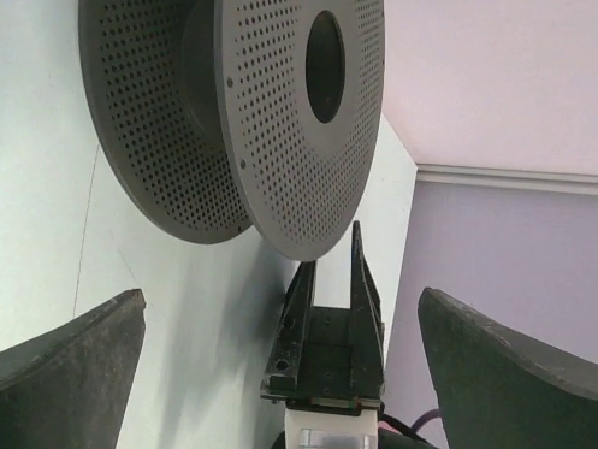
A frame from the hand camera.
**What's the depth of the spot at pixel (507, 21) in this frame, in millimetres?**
362 mm

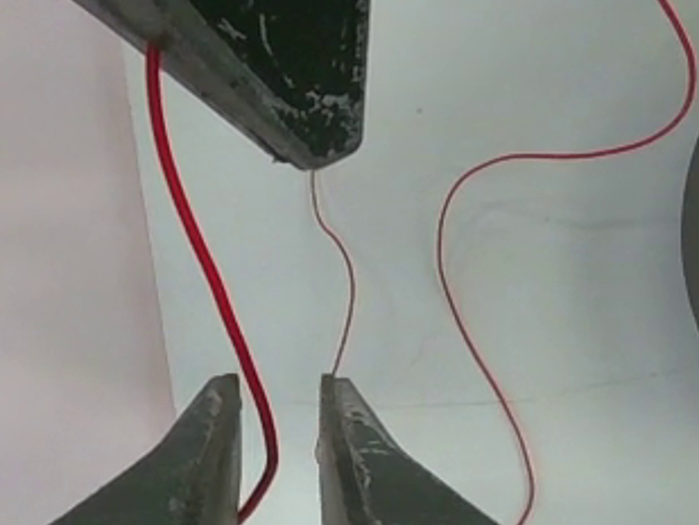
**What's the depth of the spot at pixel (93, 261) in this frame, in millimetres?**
585 mm

